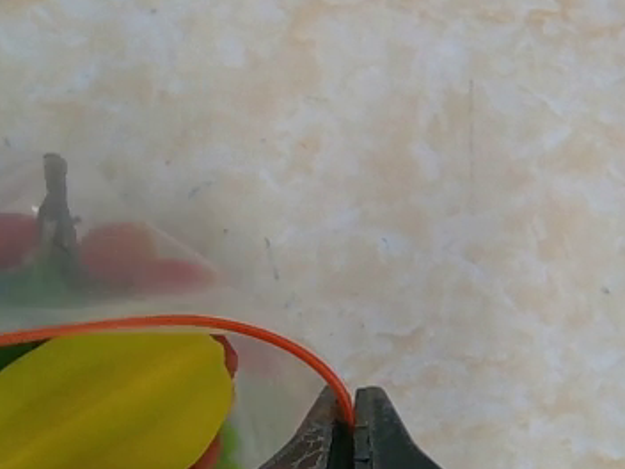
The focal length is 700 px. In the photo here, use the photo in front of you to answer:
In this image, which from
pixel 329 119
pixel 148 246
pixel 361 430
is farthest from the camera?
pixel 329 119

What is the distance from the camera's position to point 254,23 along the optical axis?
0.426m

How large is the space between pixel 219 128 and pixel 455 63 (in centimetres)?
15.1

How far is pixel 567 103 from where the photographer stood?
1.438 feet

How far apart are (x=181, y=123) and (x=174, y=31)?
0.056 metres

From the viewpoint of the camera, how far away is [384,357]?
1.265 feet

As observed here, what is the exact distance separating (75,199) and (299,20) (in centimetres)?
16.7

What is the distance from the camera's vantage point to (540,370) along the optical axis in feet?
1.292

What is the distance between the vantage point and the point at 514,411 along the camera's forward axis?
0.386 meters

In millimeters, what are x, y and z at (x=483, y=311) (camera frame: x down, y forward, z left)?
(45, 399, -100)

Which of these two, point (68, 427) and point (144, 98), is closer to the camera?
point (68, 427)

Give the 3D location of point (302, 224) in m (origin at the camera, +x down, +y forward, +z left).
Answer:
(-0.005, 0.399, 0.005)

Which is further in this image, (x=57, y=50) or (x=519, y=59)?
(x=519, y=59)

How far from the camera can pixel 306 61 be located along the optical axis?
0.424 metres

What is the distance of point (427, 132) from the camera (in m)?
0.422

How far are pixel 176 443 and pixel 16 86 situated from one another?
0.833 feet

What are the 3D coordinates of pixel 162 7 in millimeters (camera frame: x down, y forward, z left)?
(-129, 421, 85)

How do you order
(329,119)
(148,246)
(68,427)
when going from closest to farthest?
1. (68,427)
2. (148,246)
3. (329,119)

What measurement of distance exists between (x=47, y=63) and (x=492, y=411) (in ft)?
1.037

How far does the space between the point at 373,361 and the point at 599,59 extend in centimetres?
24.8

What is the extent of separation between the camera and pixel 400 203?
1.342ft

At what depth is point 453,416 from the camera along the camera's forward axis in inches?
15.03

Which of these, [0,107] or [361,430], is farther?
[0,107]
